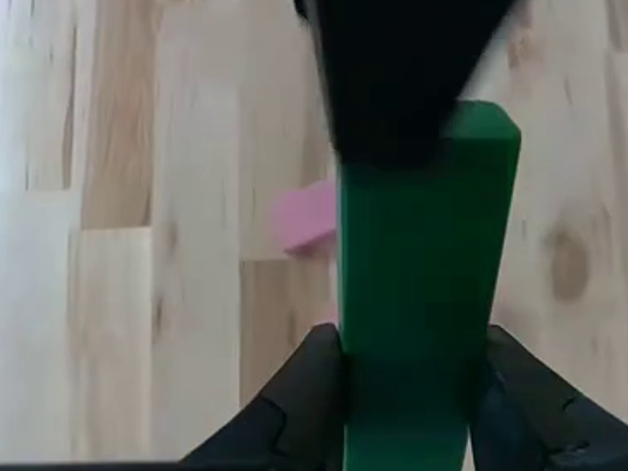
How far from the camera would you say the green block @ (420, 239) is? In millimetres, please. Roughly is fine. 79 millimetres
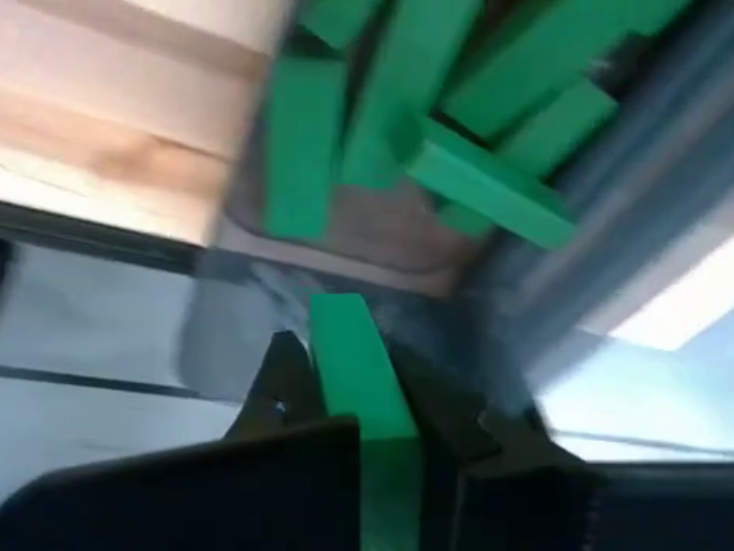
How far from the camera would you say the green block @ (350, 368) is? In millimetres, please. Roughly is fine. 90 millimetres
